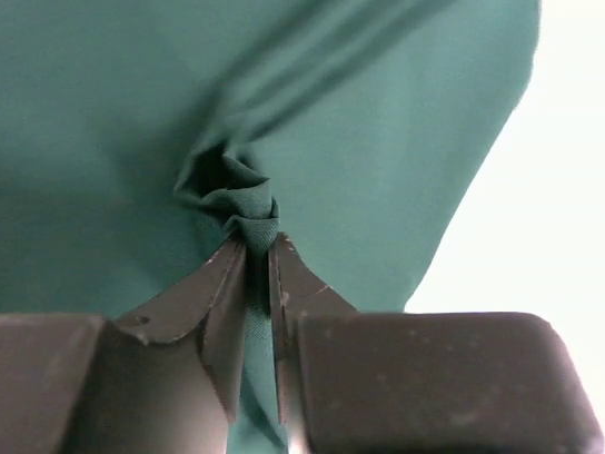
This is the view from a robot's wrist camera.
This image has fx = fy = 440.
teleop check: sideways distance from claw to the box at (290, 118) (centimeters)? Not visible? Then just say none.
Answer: none
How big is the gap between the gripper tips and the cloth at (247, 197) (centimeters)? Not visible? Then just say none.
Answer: 2.0 cm
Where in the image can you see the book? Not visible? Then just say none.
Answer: none
